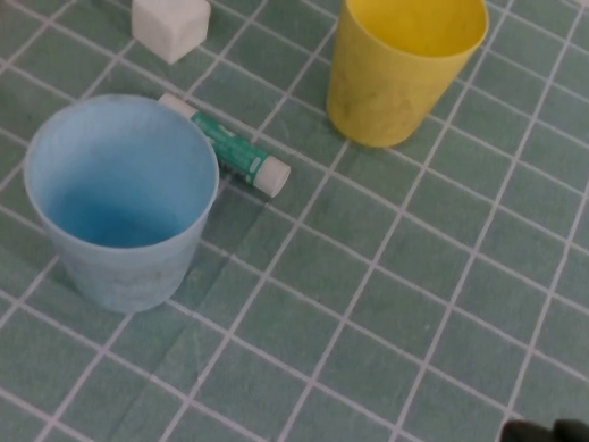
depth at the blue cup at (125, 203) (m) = 0.36
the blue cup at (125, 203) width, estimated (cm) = 8
